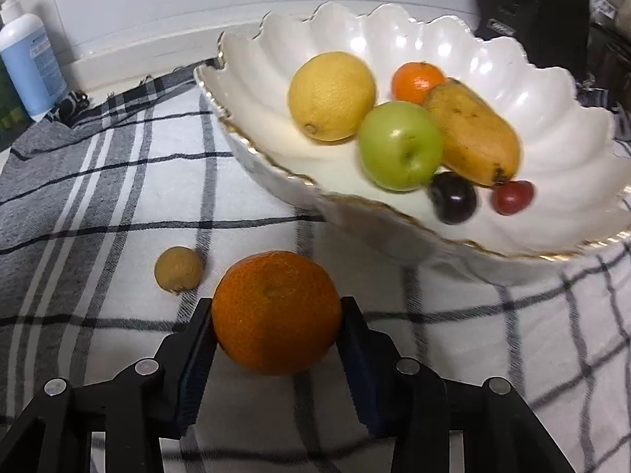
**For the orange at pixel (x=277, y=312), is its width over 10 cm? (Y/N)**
N

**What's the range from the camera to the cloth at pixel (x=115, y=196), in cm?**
I'd say 20.1 cm.

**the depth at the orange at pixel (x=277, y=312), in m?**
About 0.094 m.

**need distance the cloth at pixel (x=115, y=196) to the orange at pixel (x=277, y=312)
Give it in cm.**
Best guess: 15.9 cm.

